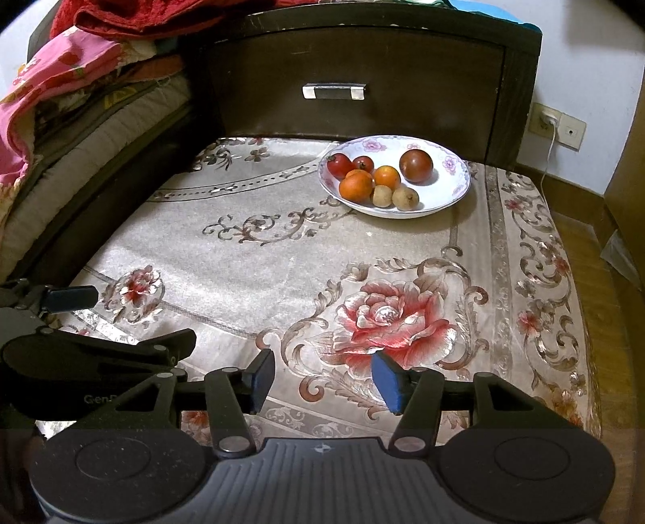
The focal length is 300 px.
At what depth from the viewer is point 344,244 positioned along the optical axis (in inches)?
11.66

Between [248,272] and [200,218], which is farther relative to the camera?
[200,218]

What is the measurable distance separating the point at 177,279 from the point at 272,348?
0.452 ft

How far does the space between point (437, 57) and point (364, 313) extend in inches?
12.89

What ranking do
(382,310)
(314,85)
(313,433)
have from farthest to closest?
(314,85) > (382,310) > (313,433)

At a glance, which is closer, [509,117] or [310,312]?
[310,312]

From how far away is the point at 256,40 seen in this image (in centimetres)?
32.0

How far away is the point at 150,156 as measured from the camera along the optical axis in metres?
0.396

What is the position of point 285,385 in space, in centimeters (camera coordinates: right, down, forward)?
(-2.9, 7.4, 21.1)

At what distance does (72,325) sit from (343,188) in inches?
13.84

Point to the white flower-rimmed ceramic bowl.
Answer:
(444,202)

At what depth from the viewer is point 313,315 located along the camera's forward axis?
0.248m

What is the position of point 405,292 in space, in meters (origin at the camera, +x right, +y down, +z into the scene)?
(0.070, 0.007, 0.251)

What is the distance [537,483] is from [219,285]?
0.929 ft

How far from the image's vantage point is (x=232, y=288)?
10.78 inches

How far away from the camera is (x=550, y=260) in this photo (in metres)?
0.251

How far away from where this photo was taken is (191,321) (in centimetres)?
25.3

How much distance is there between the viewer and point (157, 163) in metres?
0.409
